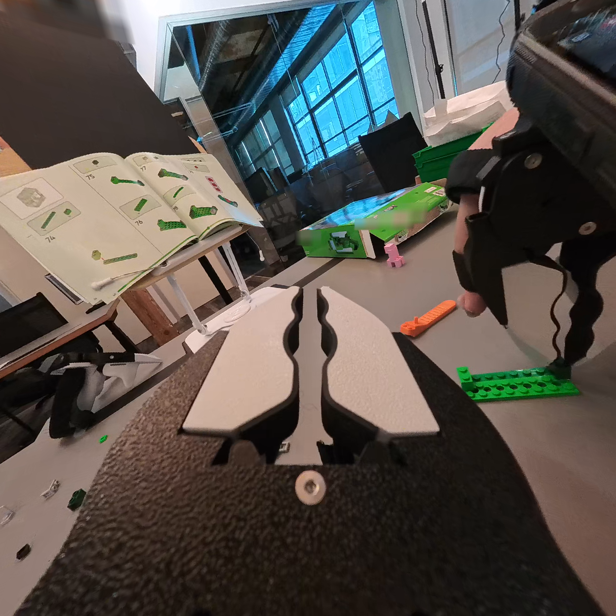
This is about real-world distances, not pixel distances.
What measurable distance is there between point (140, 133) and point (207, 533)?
0.615 metres

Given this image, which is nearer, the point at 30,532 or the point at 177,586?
the point at 177,586

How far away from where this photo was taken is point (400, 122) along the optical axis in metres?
1.458

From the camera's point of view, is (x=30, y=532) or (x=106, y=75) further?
(x=106, y=75)

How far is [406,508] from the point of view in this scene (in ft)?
0.154

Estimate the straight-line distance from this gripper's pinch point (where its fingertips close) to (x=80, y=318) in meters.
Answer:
2.262

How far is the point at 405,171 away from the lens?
1437 mm

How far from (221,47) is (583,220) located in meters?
4.998

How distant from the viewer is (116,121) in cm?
43.7

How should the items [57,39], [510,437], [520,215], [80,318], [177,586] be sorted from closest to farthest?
[177,586], [520,215], [510,437], [57,39], [80,318]

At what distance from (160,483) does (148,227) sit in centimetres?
42.5

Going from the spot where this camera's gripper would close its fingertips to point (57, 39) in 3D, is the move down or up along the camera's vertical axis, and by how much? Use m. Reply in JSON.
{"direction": "up", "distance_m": 0.424}

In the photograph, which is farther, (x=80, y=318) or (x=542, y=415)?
(x=80, y=318)

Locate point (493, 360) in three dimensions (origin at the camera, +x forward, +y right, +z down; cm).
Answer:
(21.4, 15.4, 4.3)

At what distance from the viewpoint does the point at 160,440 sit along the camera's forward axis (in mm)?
61

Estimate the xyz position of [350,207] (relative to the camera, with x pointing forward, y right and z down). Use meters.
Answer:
(0.709, 0.116, -0.275)

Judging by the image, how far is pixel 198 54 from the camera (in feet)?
10.823

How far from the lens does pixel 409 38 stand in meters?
3.260

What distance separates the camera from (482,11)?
2897 mm

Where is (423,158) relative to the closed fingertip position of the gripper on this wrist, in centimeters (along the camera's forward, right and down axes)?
(53.3, 30.3, -38.1)

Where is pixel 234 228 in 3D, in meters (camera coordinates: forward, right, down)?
(0.513, -0.147, -0.157)

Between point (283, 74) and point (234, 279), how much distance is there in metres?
3.651

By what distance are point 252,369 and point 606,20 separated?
0.136 metres

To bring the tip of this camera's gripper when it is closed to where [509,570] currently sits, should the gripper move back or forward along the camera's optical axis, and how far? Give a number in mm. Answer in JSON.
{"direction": "back", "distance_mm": 104}

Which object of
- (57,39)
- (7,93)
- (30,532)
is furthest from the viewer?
(57,39)

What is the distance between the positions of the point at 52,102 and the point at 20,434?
3.297m

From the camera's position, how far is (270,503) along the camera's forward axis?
4.7 cm
